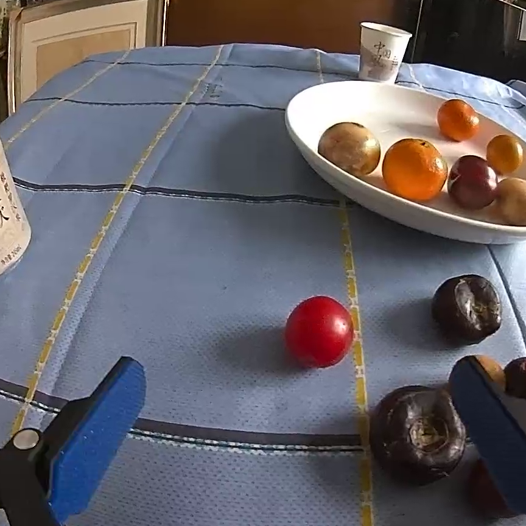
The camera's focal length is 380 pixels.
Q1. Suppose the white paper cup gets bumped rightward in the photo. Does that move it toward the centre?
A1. No.

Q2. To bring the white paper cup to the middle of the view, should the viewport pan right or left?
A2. Right.

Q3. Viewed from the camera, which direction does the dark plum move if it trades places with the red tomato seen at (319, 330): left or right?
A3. Left.

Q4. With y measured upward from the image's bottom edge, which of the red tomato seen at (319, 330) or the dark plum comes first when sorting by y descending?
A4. The dark plum.

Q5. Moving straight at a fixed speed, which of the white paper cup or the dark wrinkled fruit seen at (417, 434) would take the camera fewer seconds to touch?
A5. The dark wrinkled fruit.

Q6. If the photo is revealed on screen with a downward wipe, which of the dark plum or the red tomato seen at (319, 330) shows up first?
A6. The dark plum.

